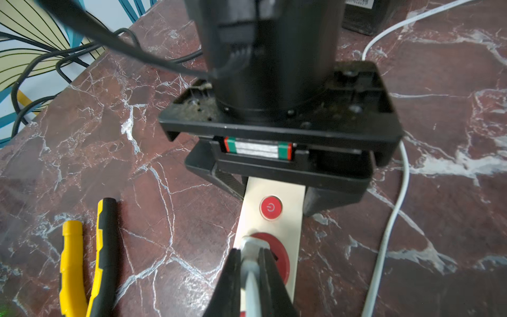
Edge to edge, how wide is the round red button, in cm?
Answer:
1.7 cm.
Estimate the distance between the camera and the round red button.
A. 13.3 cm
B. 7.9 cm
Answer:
A
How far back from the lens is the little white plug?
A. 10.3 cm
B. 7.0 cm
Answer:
A
